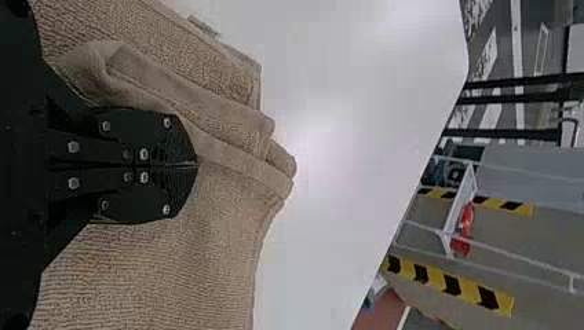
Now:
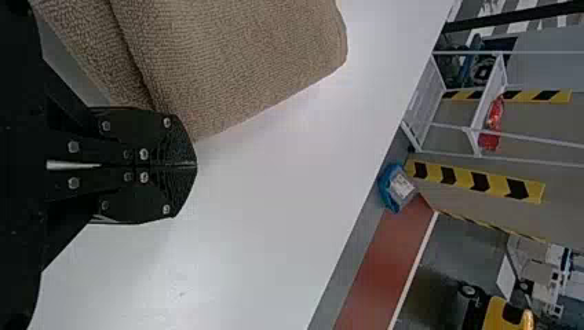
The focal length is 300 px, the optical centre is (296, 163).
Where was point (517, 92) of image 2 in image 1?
[486, 199]
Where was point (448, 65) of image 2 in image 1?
hidden
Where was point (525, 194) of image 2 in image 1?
[495, 305]
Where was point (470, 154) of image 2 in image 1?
[442, 255]
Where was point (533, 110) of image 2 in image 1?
[502, 219]
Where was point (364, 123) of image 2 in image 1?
[338, 285]
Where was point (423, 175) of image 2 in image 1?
[397, 270]
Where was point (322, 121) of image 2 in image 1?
[296, 294]
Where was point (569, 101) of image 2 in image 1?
[532, 214]
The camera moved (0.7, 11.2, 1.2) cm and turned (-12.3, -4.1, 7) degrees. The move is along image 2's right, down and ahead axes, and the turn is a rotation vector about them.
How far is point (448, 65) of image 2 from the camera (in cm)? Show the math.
In image 1: hidden, so can't triangulate
Depth by eye ≈ 220.9 cm
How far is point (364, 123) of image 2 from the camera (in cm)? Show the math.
In image 1: (338, 285)
Lens distortion: small
Without the rotation = (338, 285) rotated by (12.3, 4.1, -7) degrees = (367, 209)
Shift in y = 209 − 123 = 86 px
Pixels from centre = 209 − 163 = 46 px
Depth = (focal length × move down − pixels from centre × move ahead) ÷ shift = (300 × 11.2 − 46 × 1.2) ÷ 86 = (3360 − 55.2) ÷ 86 = 3304.8 ÷ 86 = 38.4 cm
